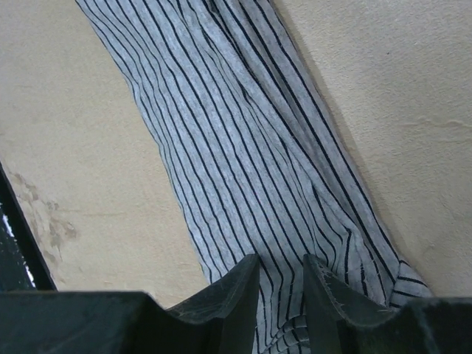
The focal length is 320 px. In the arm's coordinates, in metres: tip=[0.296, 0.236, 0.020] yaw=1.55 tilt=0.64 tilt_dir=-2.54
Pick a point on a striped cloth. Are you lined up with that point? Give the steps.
Striped cloth: pixel (275, 203)
Spot straight below the gripper: (286, 252)
Gap right in the picture ≈ -0.006 m
Gap up in the picture ≈ 0.024 m
Picture right, in the arm's axes = (cos(yaw), sin(yaw)) = (cos(1.55), sin(1.55)) = (0.021, 1.000)
Picture up, in the arm's axes = (-sin(yaw), cos(yaw)) = (-1.000, 0.021)
Move = gap right * picture right + gap up * picture up = -0.006 * (0.021, 1.000) + 0.024 * (-1.000, 0.021) = (-0.024, -0.005) m
New position = tip + move = (0.296, 0.236) + (-0.024, -0.005) = (0.272, 0.231) m
Length of the move = sqrt((-0.024)^2 + (-0.005)^2) = 0.025 m
Lined up (within 0.02 m)? 0.025 >= 0.02, so no
